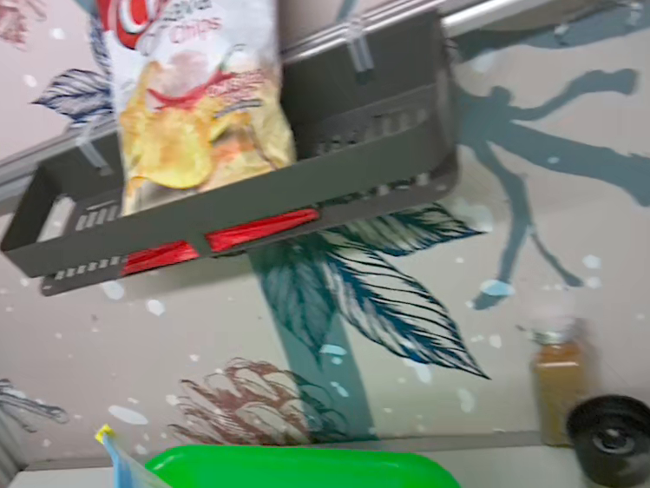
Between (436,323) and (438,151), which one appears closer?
(438,151)

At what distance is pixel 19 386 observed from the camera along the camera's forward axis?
0.844m

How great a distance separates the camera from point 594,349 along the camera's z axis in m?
0.635

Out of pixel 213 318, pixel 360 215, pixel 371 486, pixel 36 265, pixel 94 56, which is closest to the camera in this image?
pixel 360 215

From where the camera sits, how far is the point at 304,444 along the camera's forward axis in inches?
30.14

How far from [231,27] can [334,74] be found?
9.0cm

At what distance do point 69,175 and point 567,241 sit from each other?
496 mm

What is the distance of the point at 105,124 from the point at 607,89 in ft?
1.460

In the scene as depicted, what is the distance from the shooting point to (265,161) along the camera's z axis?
445 mm

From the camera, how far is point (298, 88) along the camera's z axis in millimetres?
506

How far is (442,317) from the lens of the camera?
659 millimetres

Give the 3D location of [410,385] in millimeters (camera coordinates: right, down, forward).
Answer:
(99, 157, 698)

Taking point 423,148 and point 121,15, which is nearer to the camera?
point 423,148

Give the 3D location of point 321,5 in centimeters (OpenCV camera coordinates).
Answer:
(-0.7, -18.9, 53.8)

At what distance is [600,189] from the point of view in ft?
1.889

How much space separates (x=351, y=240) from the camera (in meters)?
0.642

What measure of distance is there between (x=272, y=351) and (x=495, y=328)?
258 millimetres

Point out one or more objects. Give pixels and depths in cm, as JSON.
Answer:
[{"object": "black-lidded jar", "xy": [612, 440], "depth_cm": 45.1}]
